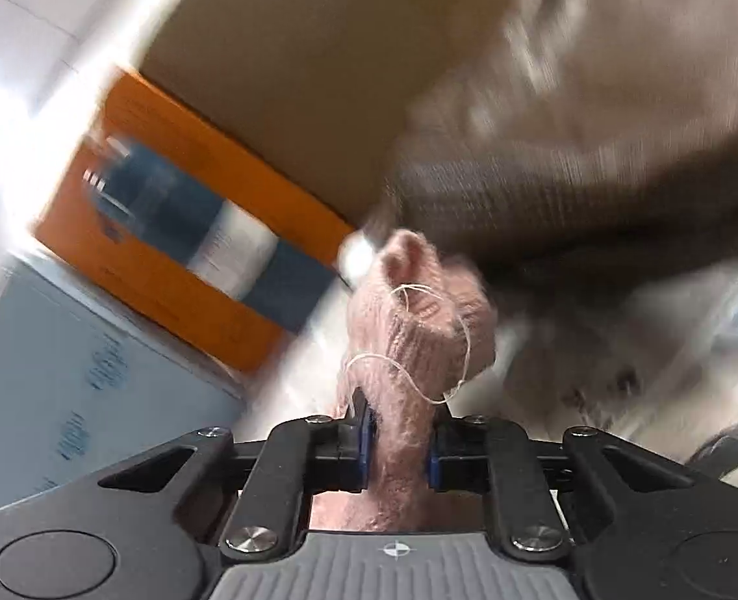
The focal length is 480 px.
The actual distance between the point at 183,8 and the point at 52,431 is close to 16 inches.
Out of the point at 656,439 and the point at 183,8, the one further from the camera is the point at 183,8.
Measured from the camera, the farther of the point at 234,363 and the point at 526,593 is the point at 234,363.
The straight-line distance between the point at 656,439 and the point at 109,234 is 18 inches.
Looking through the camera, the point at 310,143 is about 16 inches away.
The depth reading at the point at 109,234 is 16 inches.
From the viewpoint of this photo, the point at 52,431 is 15 inches away.
